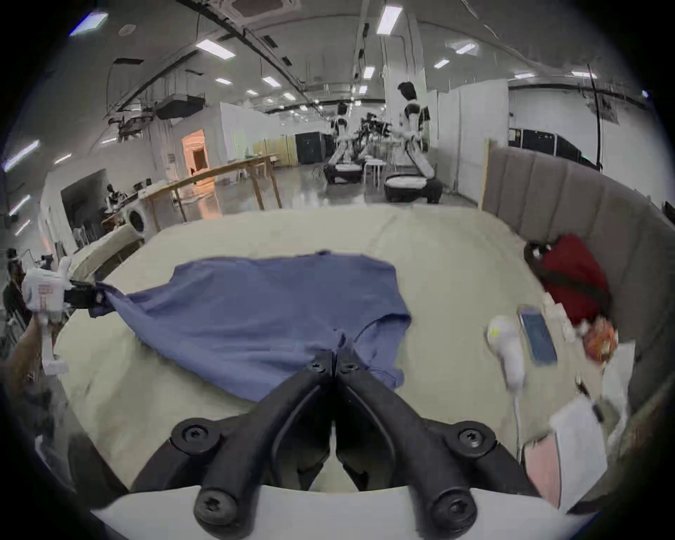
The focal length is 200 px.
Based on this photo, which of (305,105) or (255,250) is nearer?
(255,250)

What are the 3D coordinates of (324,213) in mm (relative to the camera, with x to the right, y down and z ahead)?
(-56, -245, 839)

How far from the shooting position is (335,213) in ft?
2.73

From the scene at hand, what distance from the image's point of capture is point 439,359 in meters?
0.26

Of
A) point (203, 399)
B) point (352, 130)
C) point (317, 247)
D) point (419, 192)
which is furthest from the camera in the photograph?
point (352, 130)

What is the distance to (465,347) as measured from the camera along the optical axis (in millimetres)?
269

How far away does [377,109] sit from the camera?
17.316ft

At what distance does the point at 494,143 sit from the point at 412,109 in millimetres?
1443

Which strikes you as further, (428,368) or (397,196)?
(397,196)

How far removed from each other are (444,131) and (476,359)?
378.2 cm

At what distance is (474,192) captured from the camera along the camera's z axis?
7.374ft

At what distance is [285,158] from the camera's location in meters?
6.50

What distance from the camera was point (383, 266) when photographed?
1.380 feet

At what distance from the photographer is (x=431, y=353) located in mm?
272

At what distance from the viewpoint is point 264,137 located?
235.97 inches

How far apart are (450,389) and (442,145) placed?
3.86 meters

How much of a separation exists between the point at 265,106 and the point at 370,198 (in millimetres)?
6539

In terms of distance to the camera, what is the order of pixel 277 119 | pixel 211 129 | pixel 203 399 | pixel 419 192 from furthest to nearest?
pixel 277 119, pixel 211 129, pixel 419 192, pixel 203 399

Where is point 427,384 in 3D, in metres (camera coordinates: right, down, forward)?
(0.126, 0.160, 0.232)

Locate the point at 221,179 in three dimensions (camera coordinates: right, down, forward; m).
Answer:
(-4.089, -3.188, 5.812)

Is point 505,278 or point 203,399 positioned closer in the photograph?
point 203,399

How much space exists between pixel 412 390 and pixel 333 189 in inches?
136.41

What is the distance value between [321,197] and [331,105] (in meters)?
5.24
